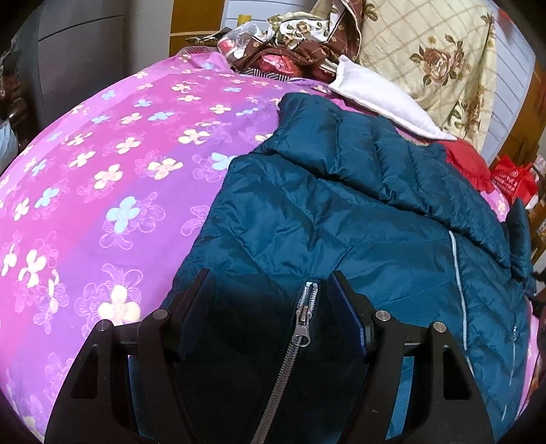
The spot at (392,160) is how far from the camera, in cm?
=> about 23.3cm
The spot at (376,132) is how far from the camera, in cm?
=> about 27.8cm
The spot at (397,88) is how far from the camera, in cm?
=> about 49.5cm
